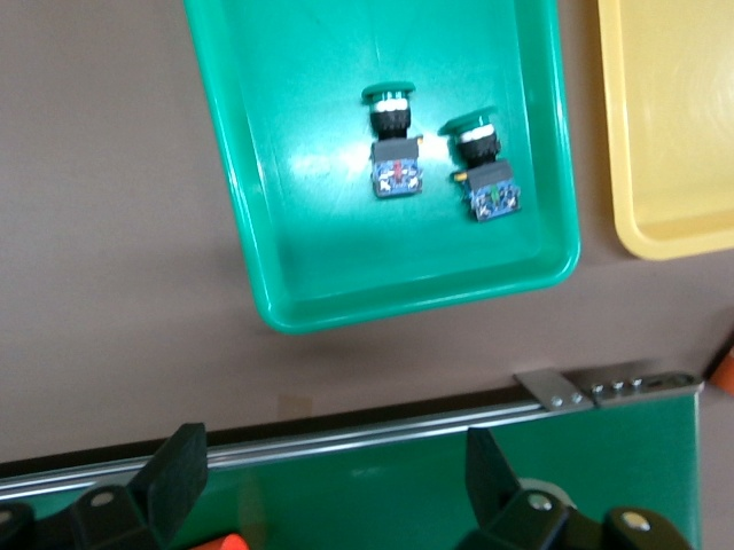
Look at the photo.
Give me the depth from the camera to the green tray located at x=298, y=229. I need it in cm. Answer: 35.5
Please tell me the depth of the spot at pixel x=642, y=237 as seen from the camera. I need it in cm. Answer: 33.5
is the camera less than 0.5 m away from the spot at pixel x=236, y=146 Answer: yes
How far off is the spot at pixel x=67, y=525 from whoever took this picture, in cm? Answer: 10.0
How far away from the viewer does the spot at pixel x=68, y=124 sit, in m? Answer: 0.335
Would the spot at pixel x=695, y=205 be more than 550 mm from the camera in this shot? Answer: no
